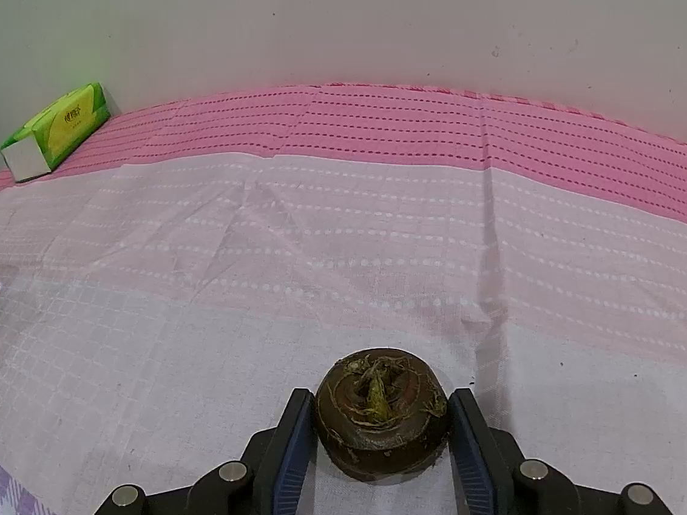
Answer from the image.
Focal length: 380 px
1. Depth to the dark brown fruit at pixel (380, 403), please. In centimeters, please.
9.9 centimeters
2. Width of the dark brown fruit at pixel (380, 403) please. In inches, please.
1.5 inches
